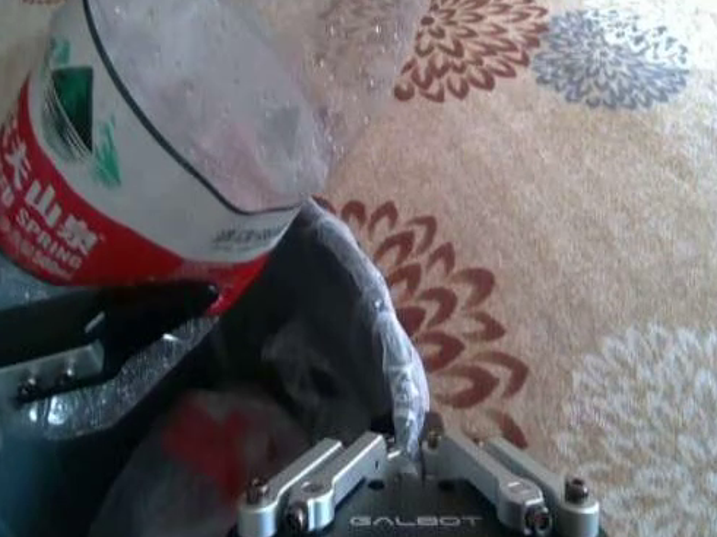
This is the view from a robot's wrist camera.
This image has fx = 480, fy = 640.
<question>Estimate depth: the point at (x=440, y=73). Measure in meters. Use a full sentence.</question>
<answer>The camera is separated from the point at (x=440, y=73) by 1.016 m.</answer>
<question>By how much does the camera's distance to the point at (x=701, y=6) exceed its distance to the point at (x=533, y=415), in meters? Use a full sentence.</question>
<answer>The point at (x=701, y=6) is more remote from the camera than the point at (x=533, y=415) by 0.494 m.</answer>
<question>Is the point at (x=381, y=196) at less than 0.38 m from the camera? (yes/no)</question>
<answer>No.</answer>
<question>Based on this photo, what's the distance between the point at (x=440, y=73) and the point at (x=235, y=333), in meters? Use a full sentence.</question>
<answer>The direct distance between the point at (x=440, y=73) and the point at (x=235, y=333) works out to 0.873 m.</answer>
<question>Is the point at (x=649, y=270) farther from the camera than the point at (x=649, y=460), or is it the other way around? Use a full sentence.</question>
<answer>Of the point at (x=649, y=270) and the point at (x=649, y=460), the more distant from the viewpoint is the point at (x=649, y=270).</answer>
